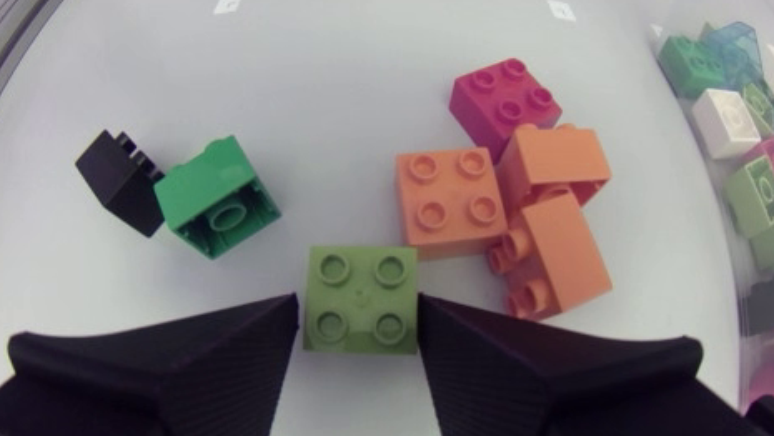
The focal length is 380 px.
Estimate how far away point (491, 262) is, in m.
0.12
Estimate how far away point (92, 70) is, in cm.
18.4
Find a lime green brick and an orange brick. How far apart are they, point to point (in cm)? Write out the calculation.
Lime green brick: at (363, 275), depth ≈ 12.9 cm
Orange brick: at (445, 180), depth ≈ 11.7 cm
Difference across the image ≈ 4.1 cm
Depth difference = 12.9 - 11.7 = 1.2 cm
Total distance = √(difference across the image² + depth difference²) = √(4.1² + 1.2²) = 4.3 cm
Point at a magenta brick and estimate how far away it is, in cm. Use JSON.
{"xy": [500, 99], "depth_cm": 13.0}
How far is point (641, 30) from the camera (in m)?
0.17
